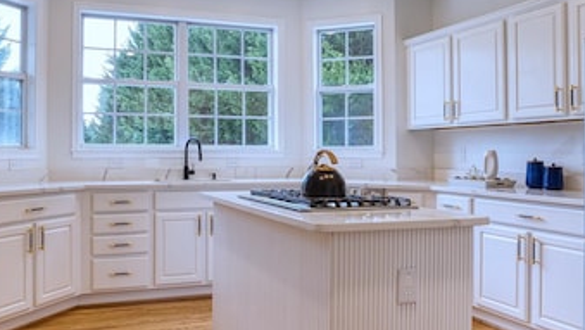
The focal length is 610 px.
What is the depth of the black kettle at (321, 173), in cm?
250.2
